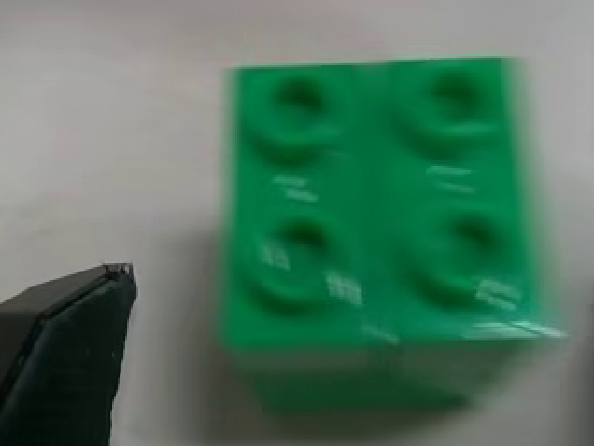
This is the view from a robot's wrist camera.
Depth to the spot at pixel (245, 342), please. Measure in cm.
I'd say 7.7 centimeters.
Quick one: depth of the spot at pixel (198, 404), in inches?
Around 4.0 inches.
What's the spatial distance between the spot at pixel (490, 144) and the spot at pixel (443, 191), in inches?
About 0.3 inches, straight-line.
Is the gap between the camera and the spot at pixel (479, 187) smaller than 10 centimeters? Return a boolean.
true
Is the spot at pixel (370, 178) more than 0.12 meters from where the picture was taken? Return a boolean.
false
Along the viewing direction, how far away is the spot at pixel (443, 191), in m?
0.084 meters, roughly.
